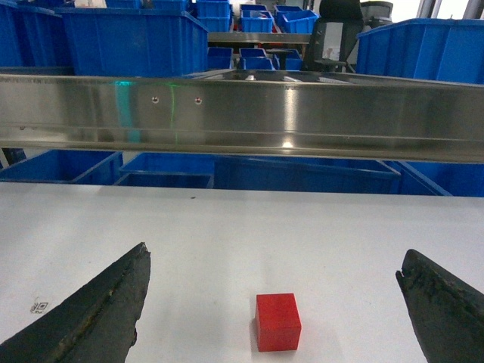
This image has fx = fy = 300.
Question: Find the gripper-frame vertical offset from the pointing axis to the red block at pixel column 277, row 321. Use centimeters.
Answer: 15.1 centimeters down.

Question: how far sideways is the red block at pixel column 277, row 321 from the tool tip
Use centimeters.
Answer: 1.4 centimeters right.

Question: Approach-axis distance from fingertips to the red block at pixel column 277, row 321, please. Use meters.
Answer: 0.087 meters.

